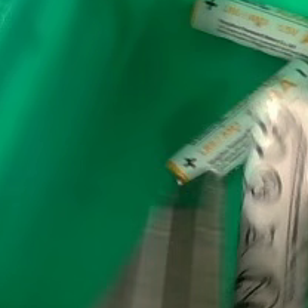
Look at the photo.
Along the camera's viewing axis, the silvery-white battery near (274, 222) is 9.9 cm out.
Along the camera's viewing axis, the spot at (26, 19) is 11.1 cm out.
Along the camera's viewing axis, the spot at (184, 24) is 19.4 cm out.
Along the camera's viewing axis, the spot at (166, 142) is 18.5 cm out.
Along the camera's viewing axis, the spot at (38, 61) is 12.2 cm out.
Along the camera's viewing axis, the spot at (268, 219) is 9.9 cm out.
